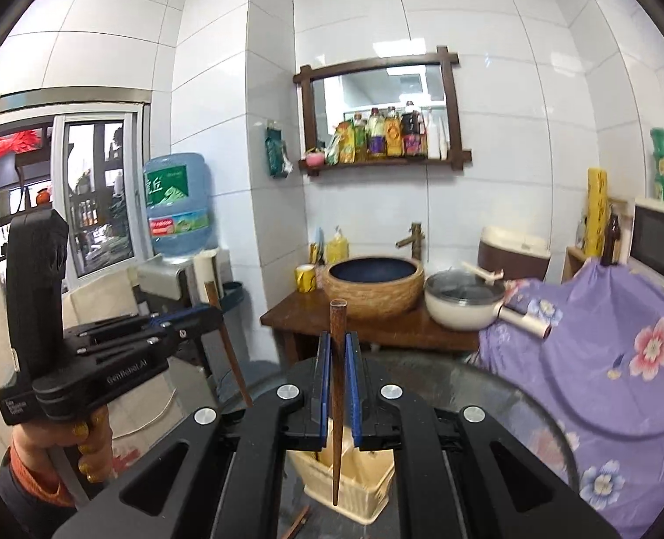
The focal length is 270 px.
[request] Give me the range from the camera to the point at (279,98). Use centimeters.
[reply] 103.0 centimeters
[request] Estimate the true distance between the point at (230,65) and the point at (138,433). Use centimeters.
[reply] 169.2 centimeters
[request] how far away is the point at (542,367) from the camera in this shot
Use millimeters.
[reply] 558 millimeters
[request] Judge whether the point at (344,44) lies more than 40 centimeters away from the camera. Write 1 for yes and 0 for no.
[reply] 1
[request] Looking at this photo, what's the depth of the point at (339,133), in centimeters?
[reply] 107.6 centimeters
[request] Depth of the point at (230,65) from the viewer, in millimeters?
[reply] 812 millimeters
